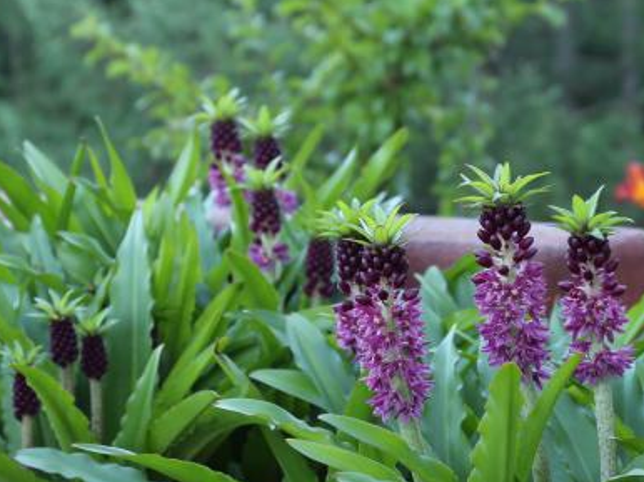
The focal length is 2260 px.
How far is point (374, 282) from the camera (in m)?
1.282
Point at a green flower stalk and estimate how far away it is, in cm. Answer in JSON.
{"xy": [513, 304], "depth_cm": 127.2}
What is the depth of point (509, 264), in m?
1.264
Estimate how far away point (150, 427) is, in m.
1.570
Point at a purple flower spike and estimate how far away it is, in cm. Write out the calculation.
Position in the image: (382, 314)
Edge pixels: (362, 205), (401, 419)
Apparent size = √((401 - 362)² + (419 - 205)²) = 218 px
Real size ≈ 12.5 cm
Distance from the camera = focal length × real size / apparent size = 2260 × 12.5 / 218 = 129.6 cm
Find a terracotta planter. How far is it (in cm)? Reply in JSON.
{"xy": [548, 246], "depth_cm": 181.0}
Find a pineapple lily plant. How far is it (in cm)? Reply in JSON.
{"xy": [578, 469], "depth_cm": 144.5}
